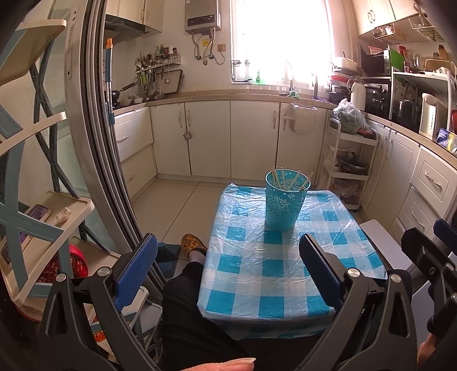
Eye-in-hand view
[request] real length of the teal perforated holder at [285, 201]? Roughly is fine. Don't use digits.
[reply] Twenty centimetres
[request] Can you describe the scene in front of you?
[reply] I see a kitchen with pale cabinets along the walls, a bright window at the back and counters crowded with household items. In the middle is a table with a blue-and-white checked covering and a teal basket-like container on it. Black gripper parts show at the edges of my view, and someone's dark-clothed leg and part of a hand are visible near the bottom.
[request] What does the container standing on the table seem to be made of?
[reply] It looks like plastic.
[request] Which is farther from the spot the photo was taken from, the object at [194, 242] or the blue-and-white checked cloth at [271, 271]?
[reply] The object at [194, 242]
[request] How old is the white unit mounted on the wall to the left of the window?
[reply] I can't tell its age just from looking at it.
